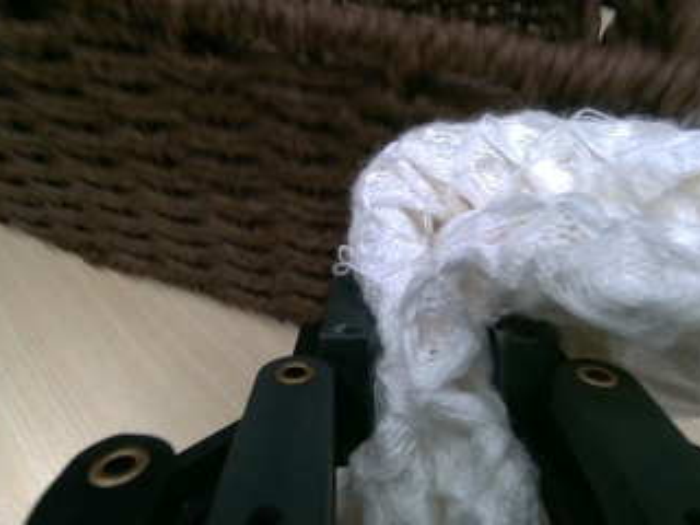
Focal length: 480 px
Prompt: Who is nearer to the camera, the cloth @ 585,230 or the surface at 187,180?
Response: Looks like the cloth @ 585,230.

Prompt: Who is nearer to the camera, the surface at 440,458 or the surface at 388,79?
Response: Looks like the surface at 440,458.

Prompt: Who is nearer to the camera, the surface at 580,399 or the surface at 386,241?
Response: Looks like the surface at 580,399.

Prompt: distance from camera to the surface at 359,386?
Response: It's roughly 0.076 m from the lens.

